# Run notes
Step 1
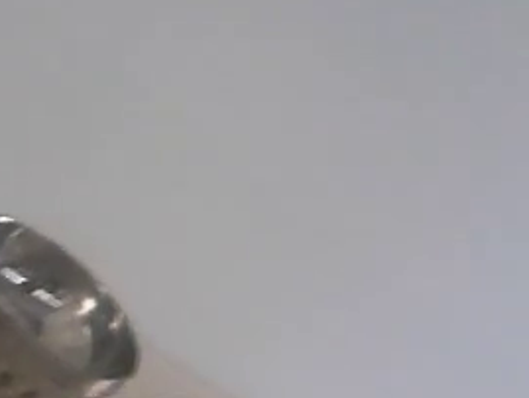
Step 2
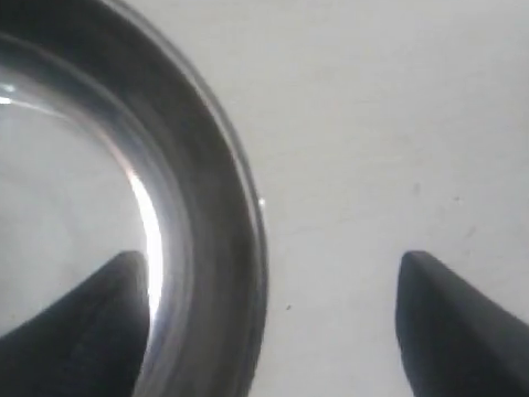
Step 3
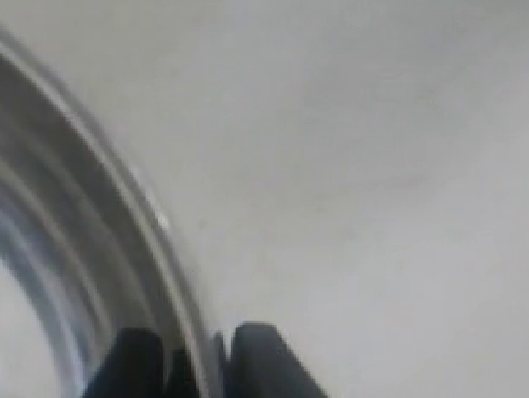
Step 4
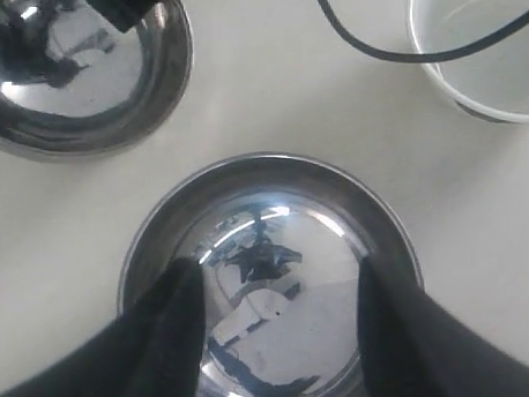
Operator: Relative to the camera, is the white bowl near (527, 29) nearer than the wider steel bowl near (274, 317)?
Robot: nope
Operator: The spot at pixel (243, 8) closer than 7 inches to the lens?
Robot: nope
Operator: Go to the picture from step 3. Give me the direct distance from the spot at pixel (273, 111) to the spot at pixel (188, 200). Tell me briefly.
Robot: About 1.0 inches.
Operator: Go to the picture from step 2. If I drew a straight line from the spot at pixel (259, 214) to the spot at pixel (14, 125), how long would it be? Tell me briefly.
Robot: ~3.3 inches
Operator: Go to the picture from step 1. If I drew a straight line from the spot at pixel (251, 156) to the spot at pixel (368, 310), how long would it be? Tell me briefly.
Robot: ~7.2 inches
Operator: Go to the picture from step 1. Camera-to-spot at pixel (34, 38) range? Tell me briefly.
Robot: Looks like 25.3 inches.
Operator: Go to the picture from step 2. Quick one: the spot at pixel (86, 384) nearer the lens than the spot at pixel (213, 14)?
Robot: yep
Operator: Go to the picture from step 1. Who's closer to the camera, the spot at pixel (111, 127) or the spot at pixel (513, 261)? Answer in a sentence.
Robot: The spot at pixel (111, 127) is closer.
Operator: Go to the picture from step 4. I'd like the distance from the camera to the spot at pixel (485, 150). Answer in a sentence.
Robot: It's roughly 13.7 inches from the lens.
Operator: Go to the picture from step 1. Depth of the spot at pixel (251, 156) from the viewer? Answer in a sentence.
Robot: That's 28.2 inches.
